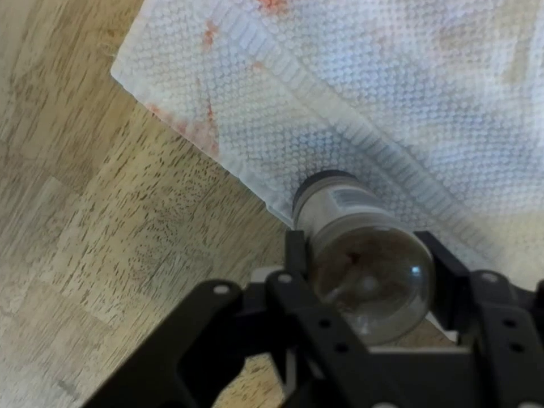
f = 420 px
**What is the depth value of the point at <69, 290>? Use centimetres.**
Roughly 31.4 centimetres.

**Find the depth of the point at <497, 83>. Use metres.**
About 0.210 metres.

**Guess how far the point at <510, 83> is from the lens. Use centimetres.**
It's roughly 20.9 centimetres from the lens.

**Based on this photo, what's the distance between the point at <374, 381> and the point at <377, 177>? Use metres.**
It comes to 0.177 metres.

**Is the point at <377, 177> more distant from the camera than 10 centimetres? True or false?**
true

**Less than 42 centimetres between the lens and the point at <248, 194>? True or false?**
true

